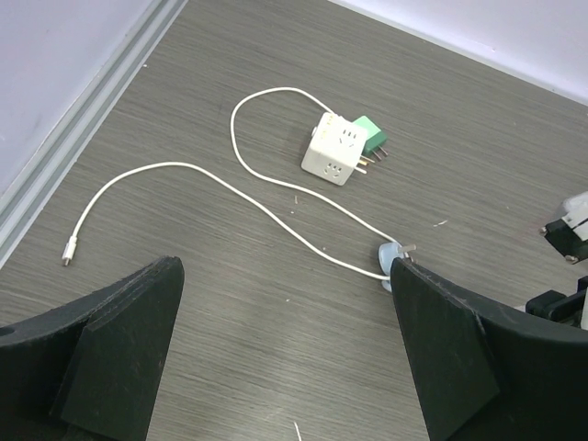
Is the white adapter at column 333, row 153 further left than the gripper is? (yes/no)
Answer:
no
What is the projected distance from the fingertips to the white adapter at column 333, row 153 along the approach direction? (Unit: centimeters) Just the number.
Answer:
22.8
